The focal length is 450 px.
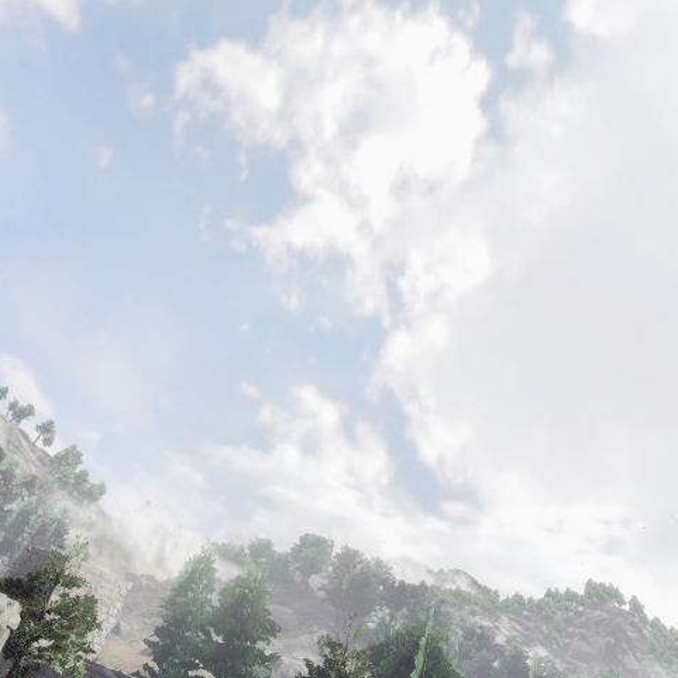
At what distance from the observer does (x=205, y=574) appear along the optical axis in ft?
145

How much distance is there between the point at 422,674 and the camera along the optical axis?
87.2 feet

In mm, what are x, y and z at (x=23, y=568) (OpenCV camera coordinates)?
(-20127, 14571, 27757)

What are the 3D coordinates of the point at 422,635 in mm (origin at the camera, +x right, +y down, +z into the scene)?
(4985, 18290, 28341)

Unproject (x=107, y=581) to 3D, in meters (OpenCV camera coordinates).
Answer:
(-15.58, 16.21, 29.55)

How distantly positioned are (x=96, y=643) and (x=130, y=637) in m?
38.1

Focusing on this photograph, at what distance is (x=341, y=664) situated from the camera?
20023 mm

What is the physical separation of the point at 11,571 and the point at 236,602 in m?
14.9

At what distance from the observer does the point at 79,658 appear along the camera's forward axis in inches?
644

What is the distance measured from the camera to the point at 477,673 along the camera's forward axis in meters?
70.4

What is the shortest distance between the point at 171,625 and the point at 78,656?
17.4 m

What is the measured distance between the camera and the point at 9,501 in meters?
68.0

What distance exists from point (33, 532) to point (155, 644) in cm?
4238

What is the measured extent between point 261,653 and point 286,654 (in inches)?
2025

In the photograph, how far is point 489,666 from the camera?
70379mm

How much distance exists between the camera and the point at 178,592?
44047 millimetres

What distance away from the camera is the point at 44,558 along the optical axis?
1093 inches
